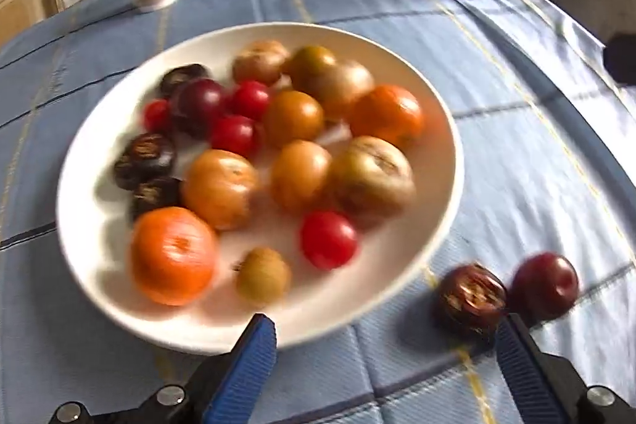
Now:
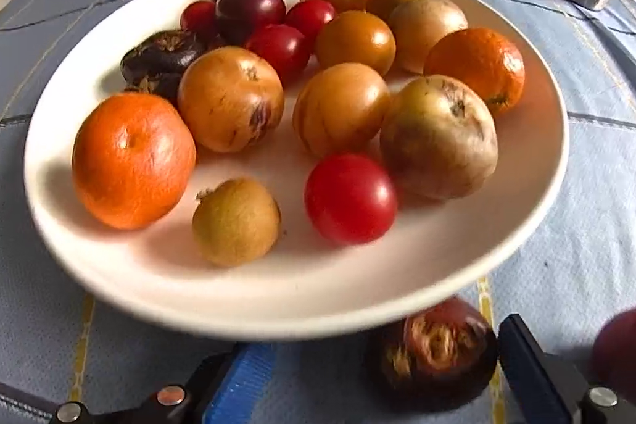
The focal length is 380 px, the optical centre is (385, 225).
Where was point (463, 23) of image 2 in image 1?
[368, 78]
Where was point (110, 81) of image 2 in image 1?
[103, 190]
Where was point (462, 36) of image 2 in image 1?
[371, 99]
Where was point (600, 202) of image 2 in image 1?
[498, 181]
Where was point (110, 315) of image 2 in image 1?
[187, 367]
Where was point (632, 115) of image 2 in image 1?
[516, 95]
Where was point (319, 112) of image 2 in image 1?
[291, 187]
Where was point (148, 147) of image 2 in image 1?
[190, 247]
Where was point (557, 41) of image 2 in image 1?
[443, 46]
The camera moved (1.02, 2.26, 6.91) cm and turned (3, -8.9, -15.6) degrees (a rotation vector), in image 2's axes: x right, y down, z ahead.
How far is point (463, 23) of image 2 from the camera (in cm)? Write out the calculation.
In image 1: (368, 78)
Lens distortion: too large to triangulate
Depth ≈ 17.1 cm
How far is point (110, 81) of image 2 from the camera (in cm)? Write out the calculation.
In image 1: (103, 190)
Lens distortion: too large to triangulate
Depth ≈ 15.7 cm
